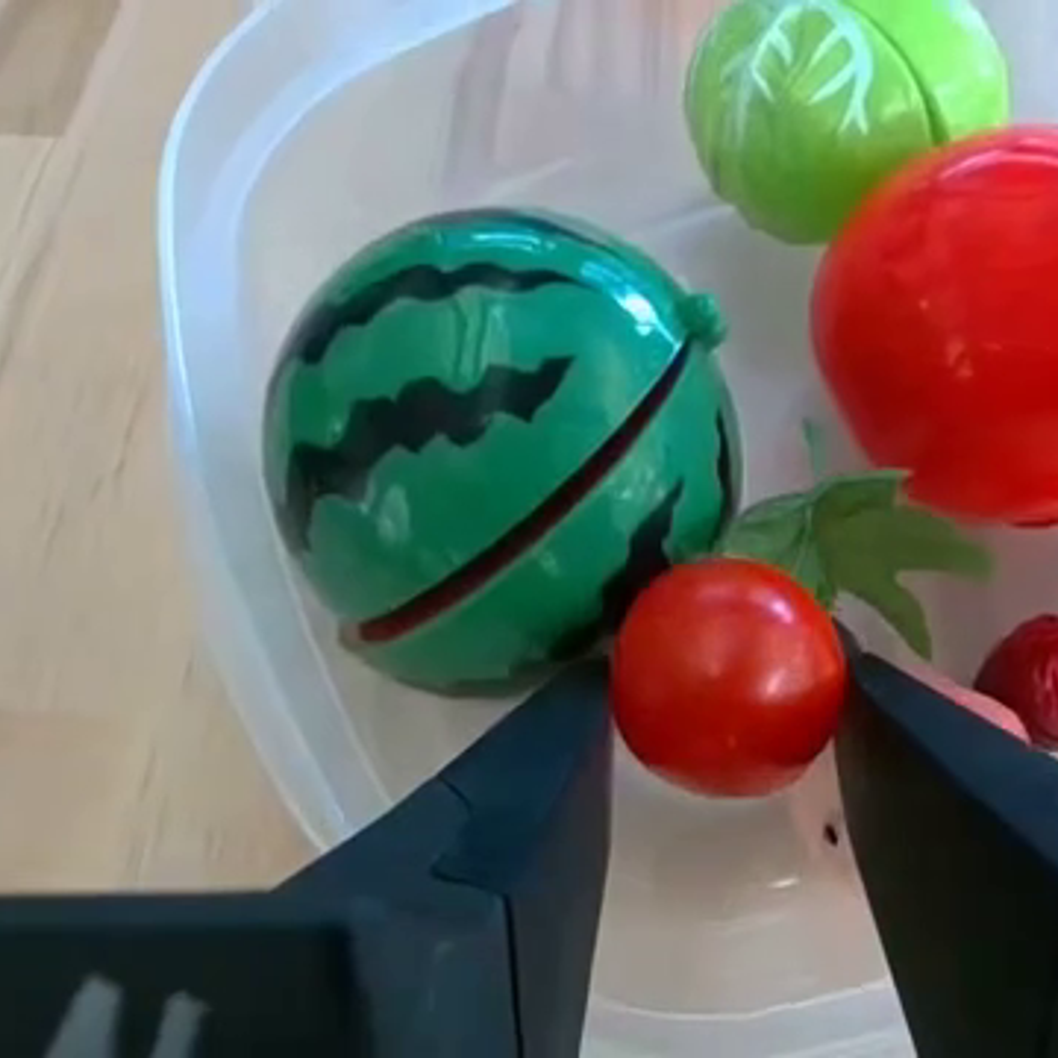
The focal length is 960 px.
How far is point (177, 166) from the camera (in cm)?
19.2
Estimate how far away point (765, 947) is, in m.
0.14
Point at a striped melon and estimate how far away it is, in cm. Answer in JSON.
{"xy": [495, 442], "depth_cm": 10.4}
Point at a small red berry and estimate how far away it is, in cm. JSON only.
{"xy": [727, 674], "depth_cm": 9.2}
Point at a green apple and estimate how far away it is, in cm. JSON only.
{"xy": [841, 95], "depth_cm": 15.0}
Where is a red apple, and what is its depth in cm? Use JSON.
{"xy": [1053, 310], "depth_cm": 11.6}
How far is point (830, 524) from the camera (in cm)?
13.4
